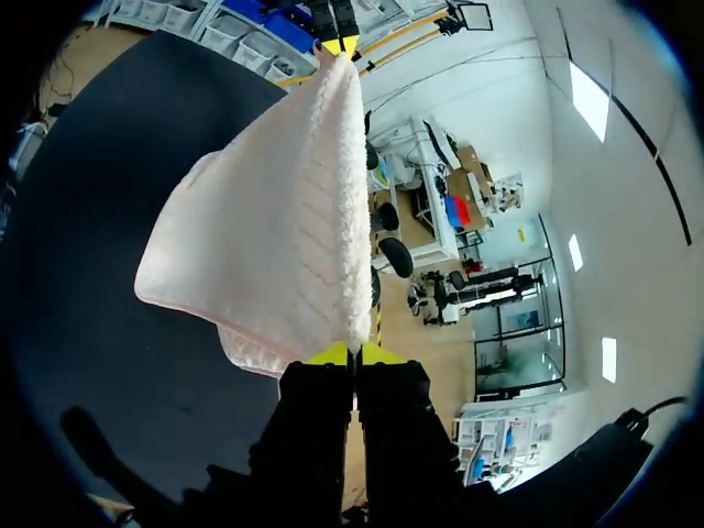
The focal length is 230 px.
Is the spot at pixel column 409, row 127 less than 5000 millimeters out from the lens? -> Yep
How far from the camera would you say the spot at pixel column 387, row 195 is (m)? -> 2.533 meters
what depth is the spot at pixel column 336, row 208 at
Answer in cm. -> 13.1 centimeters
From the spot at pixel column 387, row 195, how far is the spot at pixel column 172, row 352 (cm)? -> 251.8 centimeters
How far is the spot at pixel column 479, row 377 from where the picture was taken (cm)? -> 388.6 centimeters
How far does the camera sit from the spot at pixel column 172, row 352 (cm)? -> 27.3 centimeters
